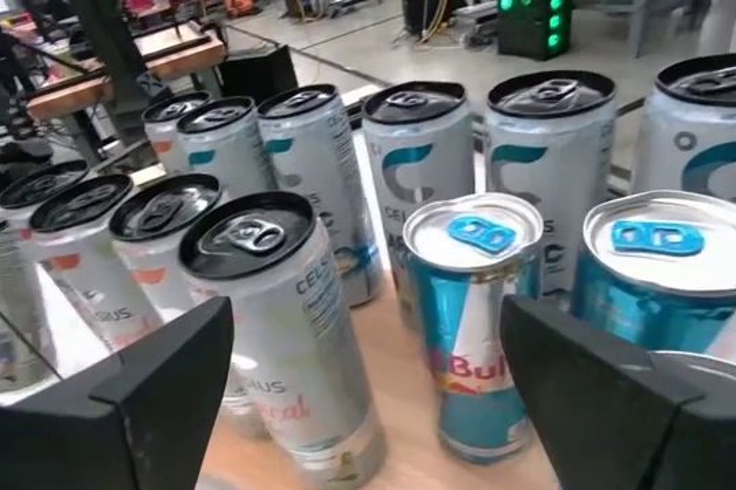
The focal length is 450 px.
- In the direction the gripper is pointing, how far off is the blue canned beverage @ <672, 280>? Use a full sentence.
- The fingertips would draw even with the blue canned beverage @ <672, 280> after a forward move of 2.2 cm.
- The black-topped can @ <256, 258> closer than 4.4 cm to the fingertips? Return a boolean.
- false
- How far to the left or right of where the gripper is pointing is the blue canned beverage @ <672, 280>? Use a full sentence.
- To be in line with the blue canned beverage @ <672, 280>, the fingertips should slide 9.1 cm to the right.
